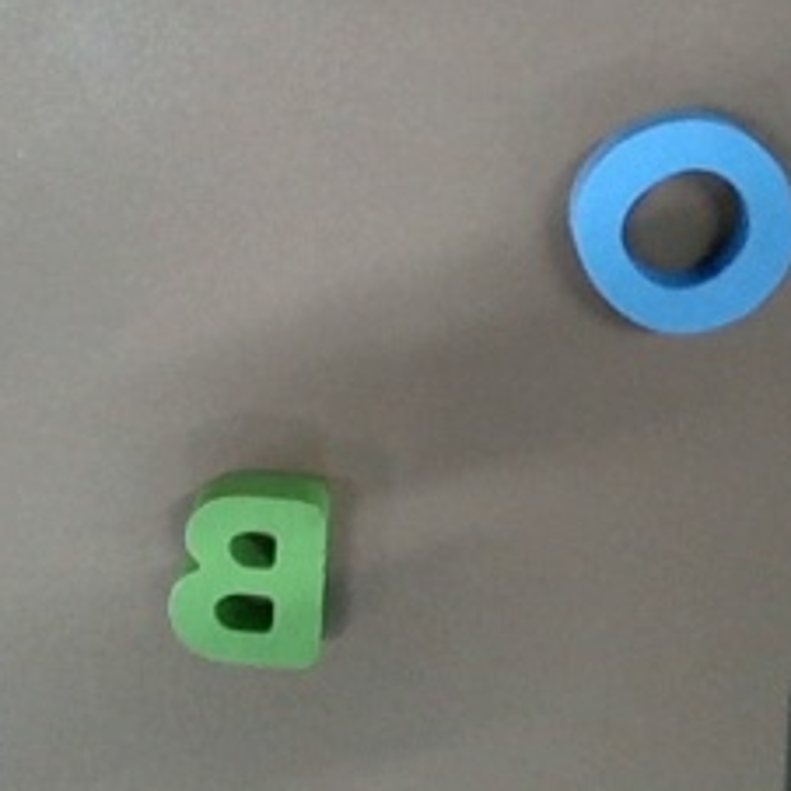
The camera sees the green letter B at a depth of 22 cm.
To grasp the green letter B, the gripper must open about 2 cm.
